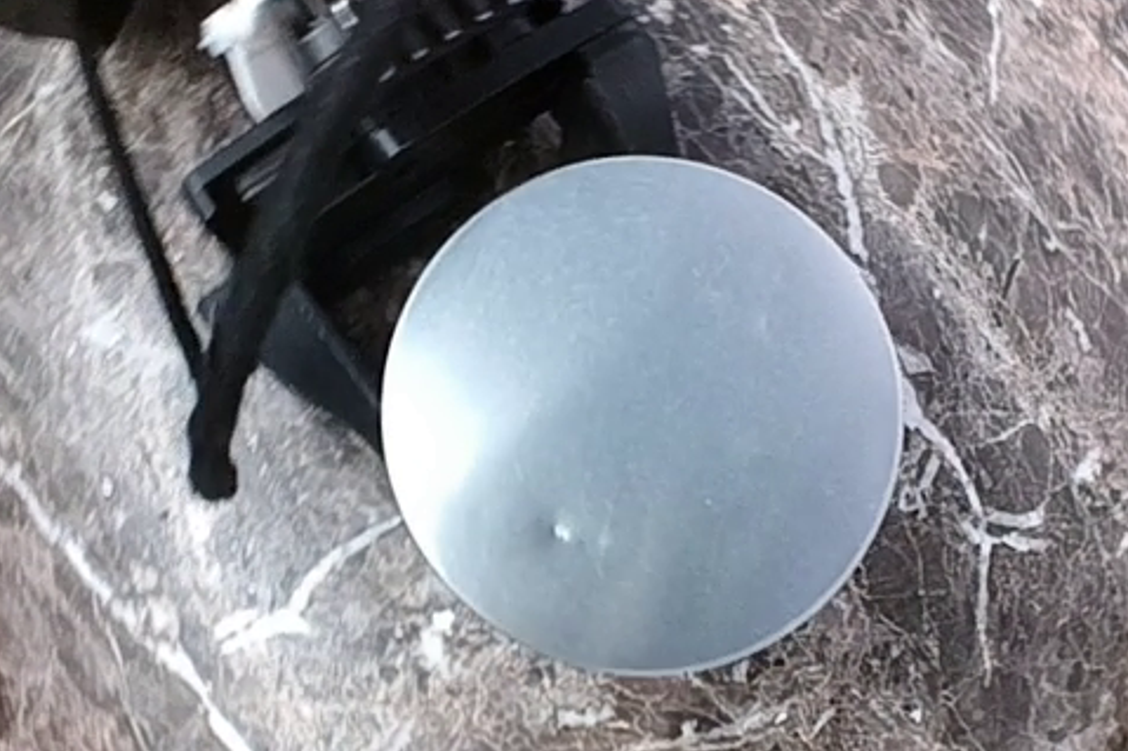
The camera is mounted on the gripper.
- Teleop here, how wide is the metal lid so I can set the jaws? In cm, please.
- 8.5 centimeters
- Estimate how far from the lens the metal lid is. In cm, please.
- 12.9 centimeters
